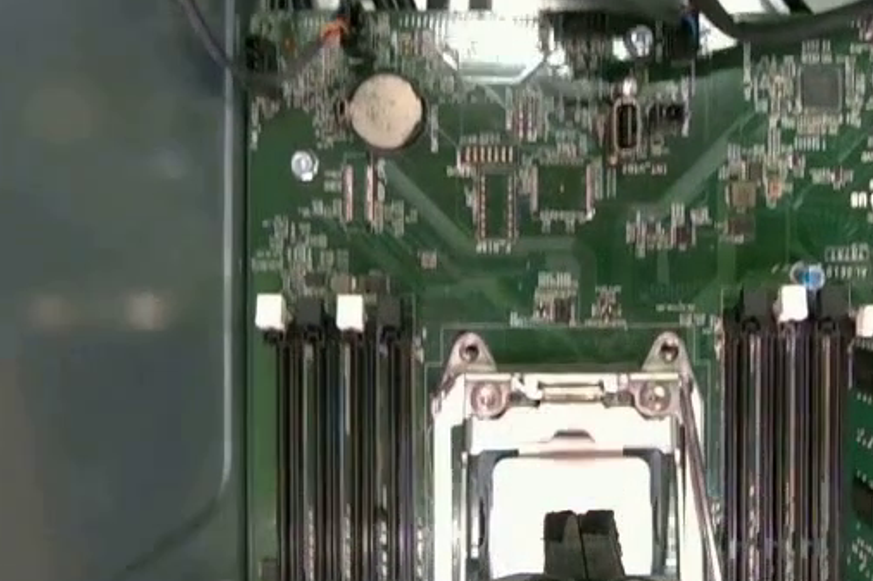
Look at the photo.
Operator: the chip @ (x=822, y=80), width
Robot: 0.5 in
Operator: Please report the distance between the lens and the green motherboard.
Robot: 7.8 in
